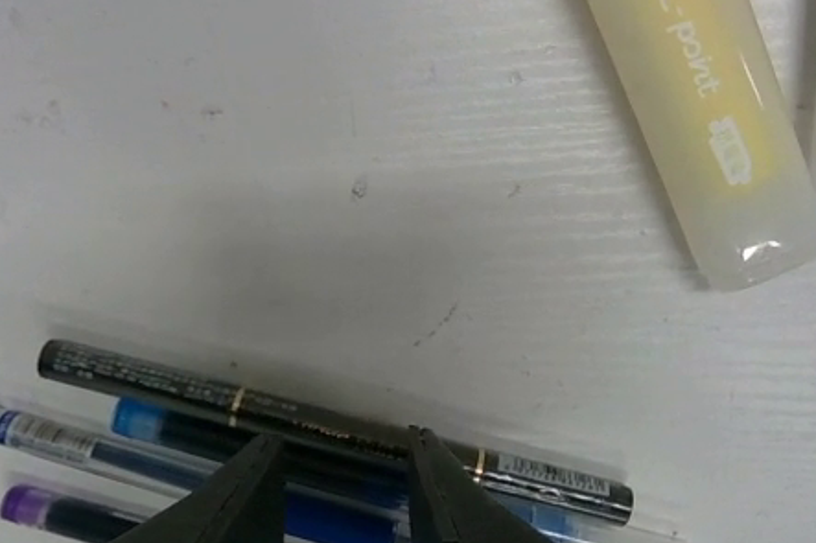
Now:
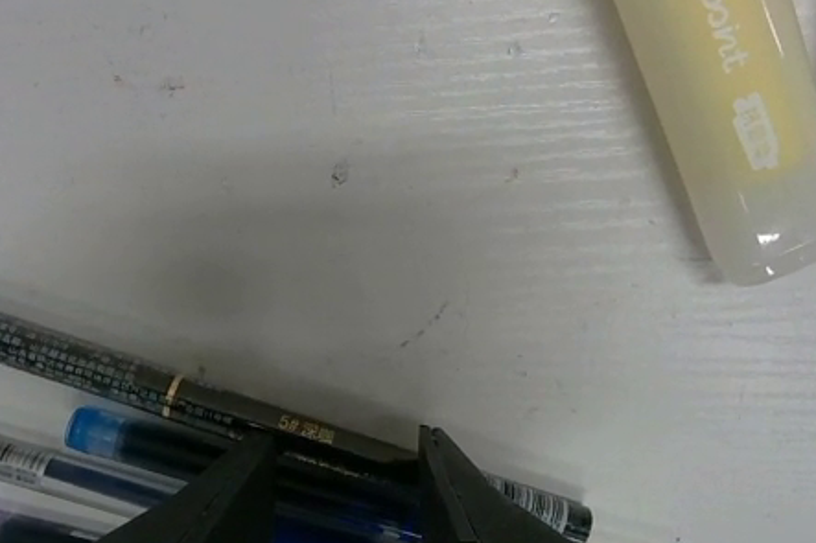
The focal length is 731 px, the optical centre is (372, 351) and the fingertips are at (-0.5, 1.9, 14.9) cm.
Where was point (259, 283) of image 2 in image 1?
[287, 288]
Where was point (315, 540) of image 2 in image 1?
[334, 523]
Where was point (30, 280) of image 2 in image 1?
[83, 284]
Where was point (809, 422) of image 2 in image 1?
[797, 422]
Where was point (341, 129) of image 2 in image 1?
[360, 150]
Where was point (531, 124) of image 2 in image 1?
[531, 144]
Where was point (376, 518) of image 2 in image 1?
[394, 493]
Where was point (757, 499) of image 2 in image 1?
[750, 495]
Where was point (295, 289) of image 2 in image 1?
[319, 294]
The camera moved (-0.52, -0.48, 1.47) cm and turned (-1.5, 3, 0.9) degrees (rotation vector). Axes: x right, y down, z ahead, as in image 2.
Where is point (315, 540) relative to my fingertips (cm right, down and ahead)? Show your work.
Same point in image 1: (334, 523)
Lens distortion: small
Corrected for the turn = (334, 523) rotated by (1.5, -3, -0.9) degrees = (298, 504)
Shift in y = 504 - 540 = -36 px
Pixels from centre = 504 - 351 = 153 px
Depth = (focal length * move down - pixels from centre * move ahead) / shift = (731 * (-0.48) - 153 * 1.47) / (-36) = (-350.88 - 224.91) / (-36) = -575.79 / (-36) = 16.0 cm
Right of the camera = (x - centre x) * depth / focal length = (315 - 372) * 16.0 / 731 = -1.2 cm
Down from the camera = (y - centre y) * depth / focal length = (540 - 351) * 16.0 / 731 = 4.1 cm
Offset = (right, down, depth) - fingertips = (-1.2, 4.1, 16.0) - (-0.5, 1.9, 14.9) = (-0.7, 2.2, 1.1) cm
Between the fingers? no
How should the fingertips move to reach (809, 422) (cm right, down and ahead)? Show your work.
Same point in image 1: (797, 422)
Lens distortion: small
Corrected for the turn = (797, 422) rotated by (1.5, -3, -0.9) degrees = (747, 395)
Shift in x = 747 - 809 = -62 px
Pixels from centre = 747 - 372 = 375 px
Depth = (focal length * move right - pixels from centre * move ahead) / shift = (731 * (-0.52) - 375 * 1.47) / (-62) = (-380.12 - 551.25) / (-62) = -931.37 / (-62) = 15.0 cm
Right of the camera = (x - centre x) * depth / focal length = (809 - 372) * 15.0 / 731 = 9.0 cm
Down from the camera = (y - centre y) * depth / focal length = (422 - 351) * 15.0 / 731 = 1.5 cm
Offset = (right, down, depth) - fingertips = (9.0, 1.5, 15.0) - (-0.5, 1.9, 14.9) = (9.5, -0.4, 0.1) cm
Between the fingers? no
